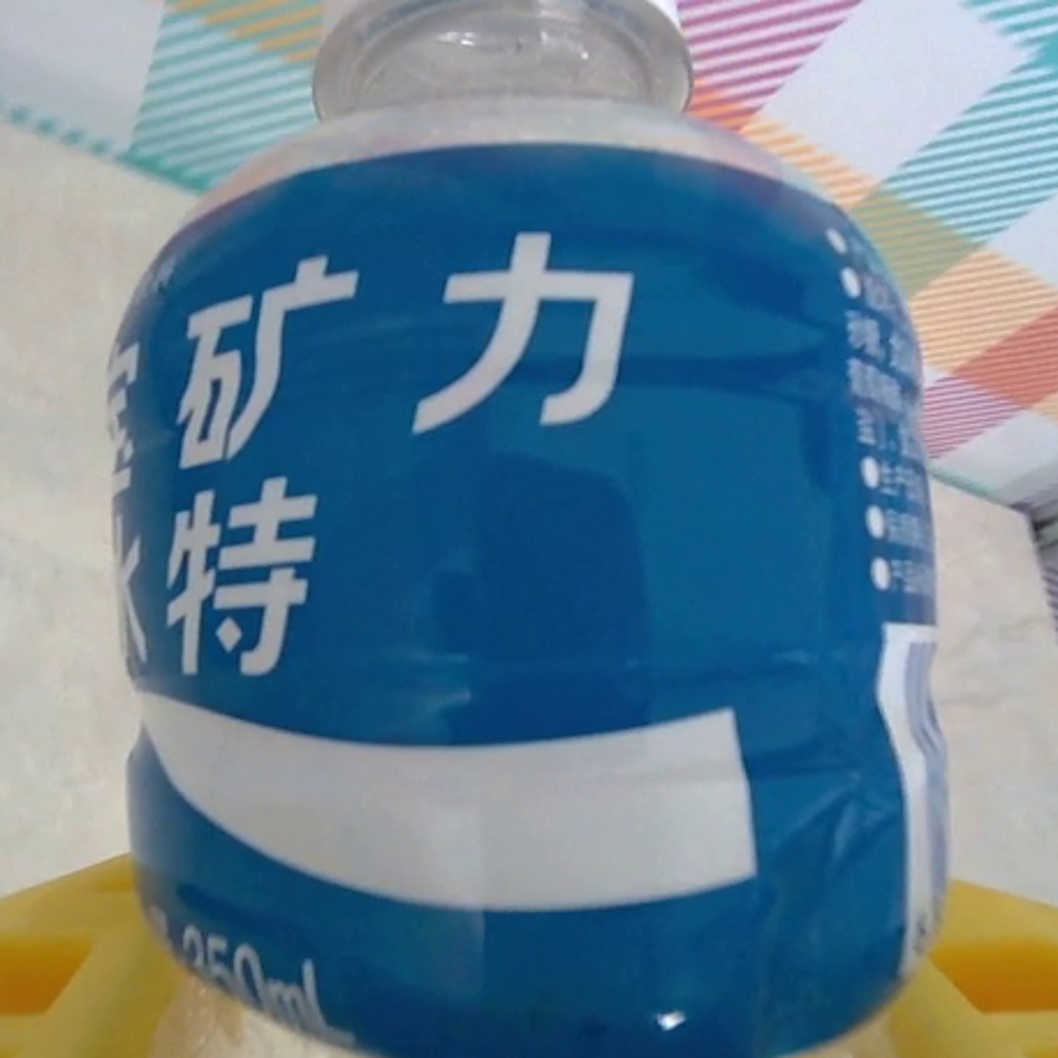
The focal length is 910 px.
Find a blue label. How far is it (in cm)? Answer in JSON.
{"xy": [522, 501], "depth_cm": 5.7}
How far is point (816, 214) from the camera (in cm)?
6.9
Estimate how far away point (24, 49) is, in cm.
41.1
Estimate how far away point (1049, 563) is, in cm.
81.1
